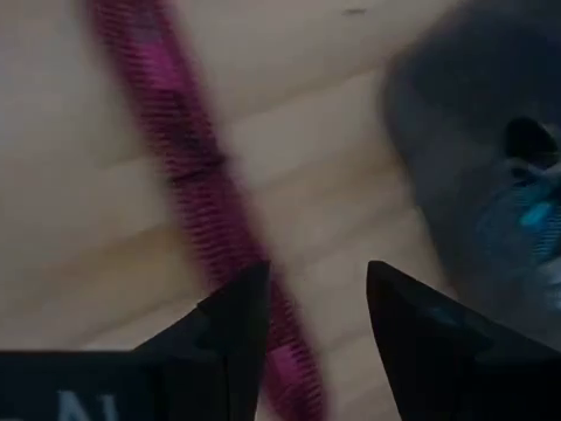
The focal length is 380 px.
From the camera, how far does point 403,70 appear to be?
0.151 m

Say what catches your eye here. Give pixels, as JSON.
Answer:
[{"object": "maroon cable", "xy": [193, 176]}, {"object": "teal cable", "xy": [533, 213]}]

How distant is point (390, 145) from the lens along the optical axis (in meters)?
0.150

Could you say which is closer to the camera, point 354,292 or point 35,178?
point 35,178

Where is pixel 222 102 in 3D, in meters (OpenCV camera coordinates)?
(-0.020, -0.037, 0.131)

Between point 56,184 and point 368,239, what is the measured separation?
0.360 feet

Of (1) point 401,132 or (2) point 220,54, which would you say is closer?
(2) point 220,54

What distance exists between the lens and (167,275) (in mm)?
127

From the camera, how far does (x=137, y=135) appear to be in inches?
4.86

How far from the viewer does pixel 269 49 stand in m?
0.136

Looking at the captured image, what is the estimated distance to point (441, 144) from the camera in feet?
0.510

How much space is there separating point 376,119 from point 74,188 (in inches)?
4.34

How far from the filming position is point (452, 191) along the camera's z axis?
0.517 feet

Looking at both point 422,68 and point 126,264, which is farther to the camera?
point 422,68

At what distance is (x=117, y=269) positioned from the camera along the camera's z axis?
0.402 feet

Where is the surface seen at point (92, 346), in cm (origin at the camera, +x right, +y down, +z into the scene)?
(-6.0, 4.4, 12.1)

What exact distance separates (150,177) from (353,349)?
9.9cm
